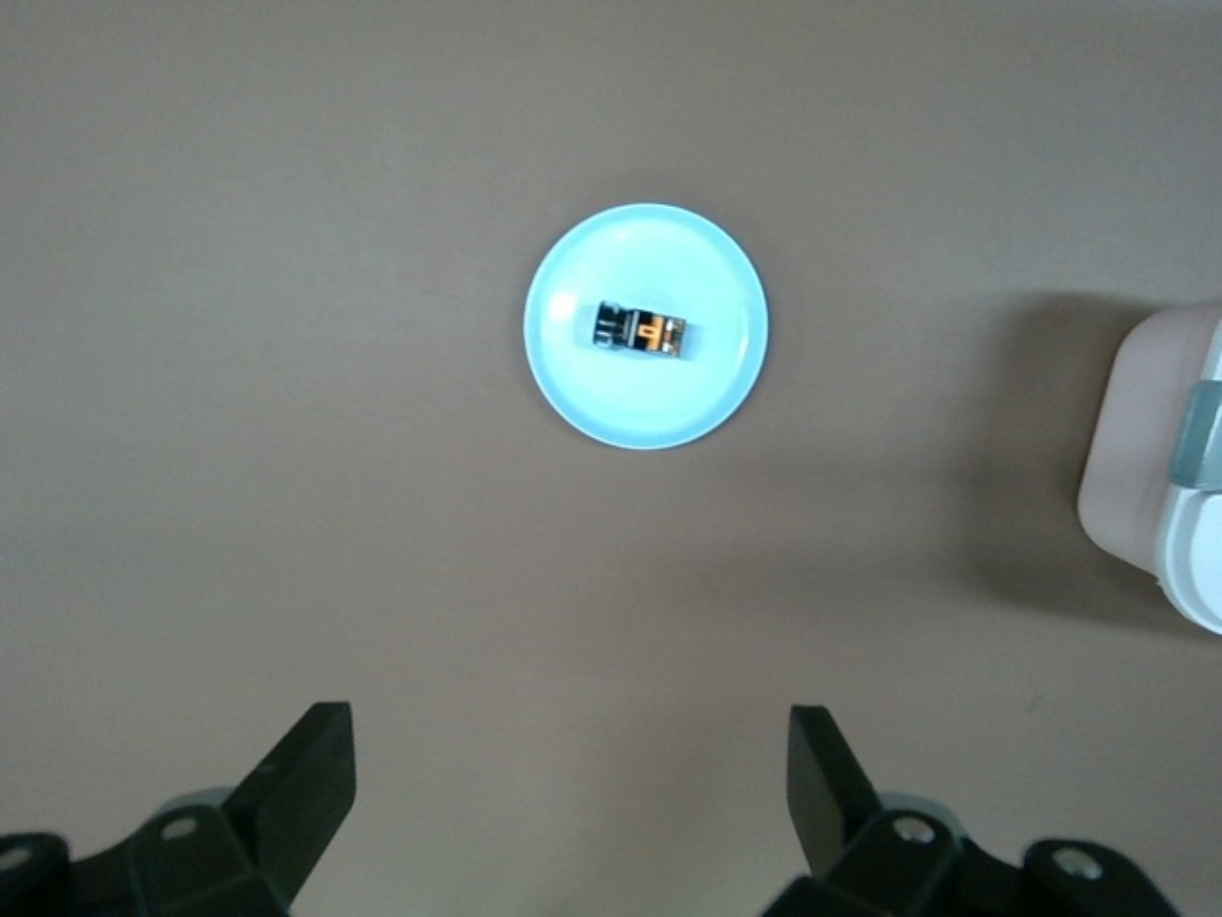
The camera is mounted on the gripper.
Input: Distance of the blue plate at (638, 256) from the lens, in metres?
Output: ~0.570 metres
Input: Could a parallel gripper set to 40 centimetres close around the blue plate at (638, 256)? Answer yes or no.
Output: yes
